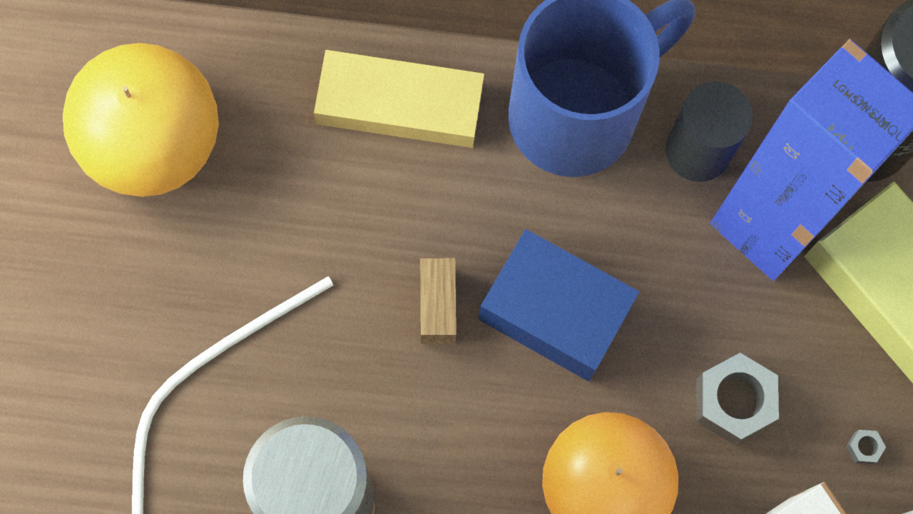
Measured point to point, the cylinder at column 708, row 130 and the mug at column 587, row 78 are 3.6 inches apart.
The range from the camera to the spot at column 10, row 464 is 31.8 inches.
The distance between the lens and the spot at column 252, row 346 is 32.5 inches.
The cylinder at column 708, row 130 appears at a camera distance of 31.4 inches.
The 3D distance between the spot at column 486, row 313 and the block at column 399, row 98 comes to 5.0 inches.
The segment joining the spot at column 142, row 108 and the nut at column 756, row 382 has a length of 13.4 inches.
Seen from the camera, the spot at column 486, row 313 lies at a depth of 31.7 inches.
